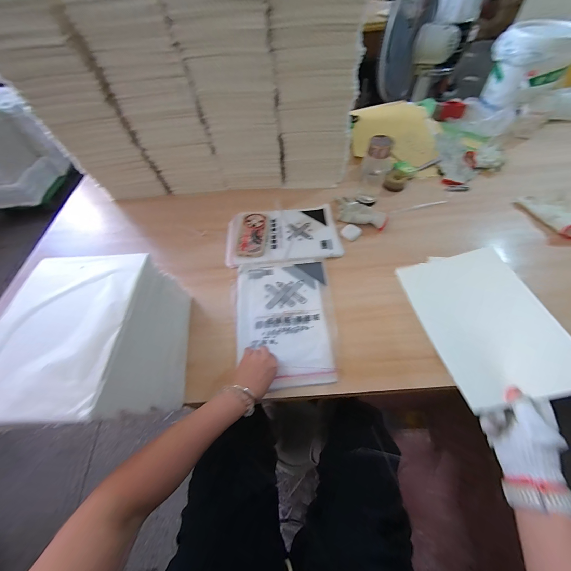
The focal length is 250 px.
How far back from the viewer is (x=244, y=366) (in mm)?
451

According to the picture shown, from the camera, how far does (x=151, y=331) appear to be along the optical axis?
1.392 feet

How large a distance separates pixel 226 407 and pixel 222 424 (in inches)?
0.91

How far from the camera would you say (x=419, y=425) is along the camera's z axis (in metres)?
1.048

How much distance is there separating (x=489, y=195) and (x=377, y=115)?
0.547 metres

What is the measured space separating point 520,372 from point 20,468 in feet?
5.654

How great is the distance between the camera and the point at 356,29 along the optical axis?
0.495 meters

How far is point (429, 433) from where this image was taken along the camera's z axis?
1033 mm

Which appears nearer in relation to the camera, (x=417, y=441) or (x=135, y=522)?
(x=135, y=522)

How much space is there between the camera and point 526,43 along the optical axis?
0.772 meters

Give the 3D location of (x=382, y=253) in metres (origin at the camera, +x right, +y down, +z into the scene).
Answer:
(0.259, -0.086, 0.663)

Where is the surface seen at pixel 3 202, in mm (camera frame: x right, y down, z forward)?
(-2178, -638, 1910)

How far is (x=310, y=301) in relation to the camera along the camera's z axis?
604mm

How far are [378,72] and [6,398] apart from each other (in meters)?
1.394

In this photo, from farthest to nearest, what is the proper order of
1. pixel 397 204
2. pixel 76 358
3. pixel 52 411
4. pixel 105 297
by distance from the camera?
pixel 397 204 → pixel 105 297 → pixel 76 358 → pixel 52 411

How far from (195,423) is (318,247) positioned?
0.508m

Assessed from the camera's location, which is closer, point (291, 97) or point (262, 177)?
point (291, 97)

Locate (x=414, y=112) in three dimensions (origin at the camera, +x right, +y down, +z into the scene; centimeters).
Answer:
(52.3, -70.0, 100.0)

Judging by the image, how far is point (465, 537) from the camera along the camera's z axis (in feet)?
2.849

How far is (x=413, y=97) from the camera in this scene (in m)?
1.122

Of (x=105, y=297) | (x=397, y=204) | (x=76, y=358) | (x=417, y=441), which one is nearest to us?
(x=76, y=358)

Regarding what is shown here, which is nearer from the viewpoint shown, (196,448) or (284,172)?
(196,448)

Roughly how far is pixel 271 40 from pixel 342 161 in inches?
14.35
